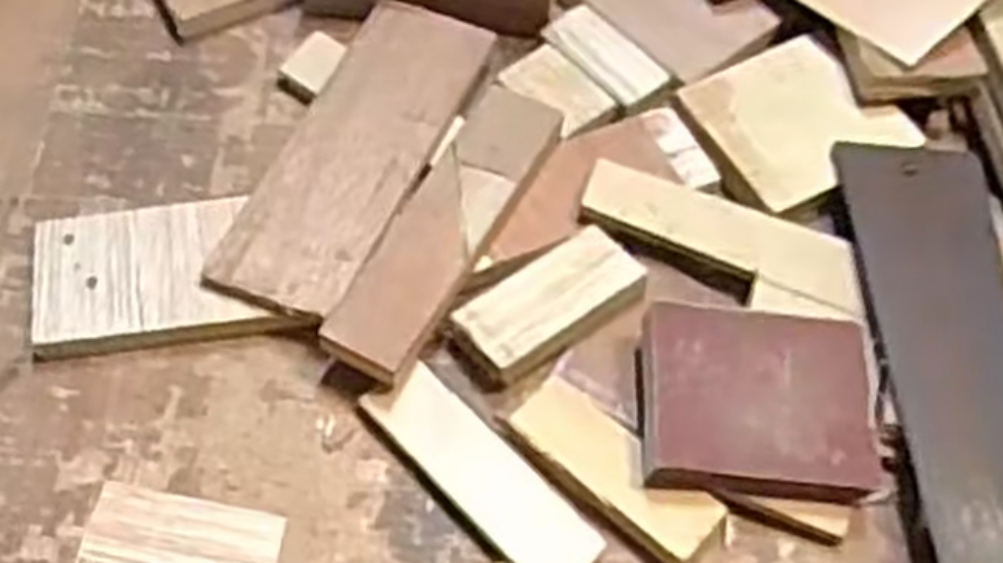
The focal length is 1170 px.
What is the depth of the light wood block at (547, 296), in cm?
57.8
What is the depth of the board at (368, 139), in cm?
62.5
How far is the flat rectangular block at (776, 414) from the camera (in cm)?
52.8
